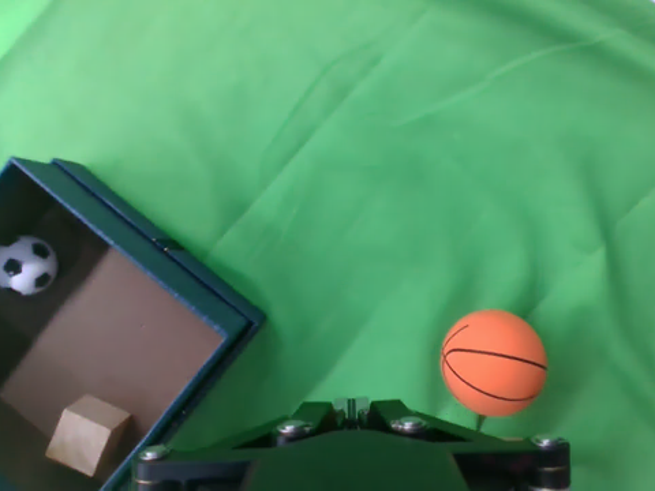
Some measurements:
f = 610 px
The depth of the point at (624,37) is 370 millimeters.
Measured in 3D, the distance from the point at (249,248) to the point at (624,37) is 267 millimeters.
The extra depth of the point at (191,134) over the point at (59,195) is 67 millimeters.
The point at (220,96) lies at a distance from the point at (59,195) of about 118 millimeters.
